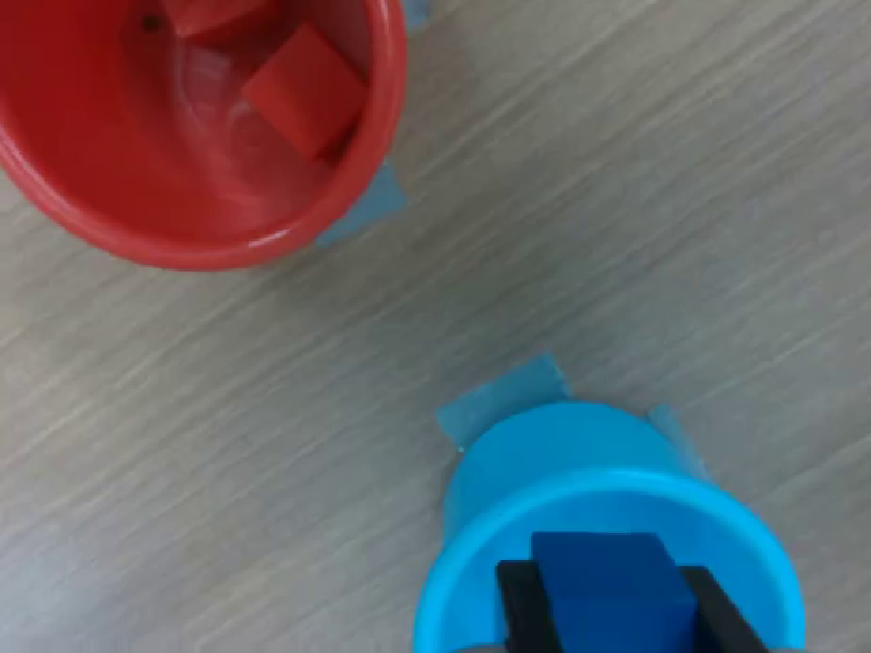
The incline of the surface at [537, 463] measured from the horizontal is 81 degrees.
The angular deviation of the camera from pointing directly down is 15 degrees.
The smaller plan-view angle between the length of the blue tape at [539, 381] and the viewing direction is 62 degrees.
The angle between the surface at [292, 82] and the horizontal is 4 degrees.
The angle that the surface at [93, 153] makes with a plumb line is 6 degrees.
